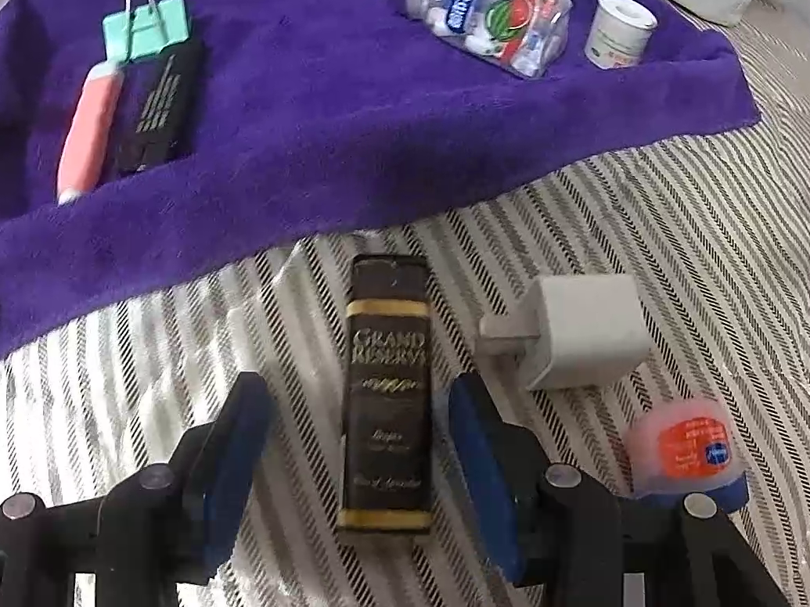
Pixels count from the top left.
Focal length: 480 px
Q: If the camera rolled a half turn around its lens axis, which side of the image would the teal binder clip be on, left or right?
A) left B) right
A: B)
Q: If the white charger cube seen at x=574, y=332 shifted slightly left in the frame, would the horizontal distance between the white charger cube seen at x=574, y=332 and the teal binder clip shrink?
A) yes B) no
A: A)
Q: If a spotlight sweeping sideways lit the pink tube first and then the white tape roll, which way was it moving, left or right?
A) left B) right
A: B)
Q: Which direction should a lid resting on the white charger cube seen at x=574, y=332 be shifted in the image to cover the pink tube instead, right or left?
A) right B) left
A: B)
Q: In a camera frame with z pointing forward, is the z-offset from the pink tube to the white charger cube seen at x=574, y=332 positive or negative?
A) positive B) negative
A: B)
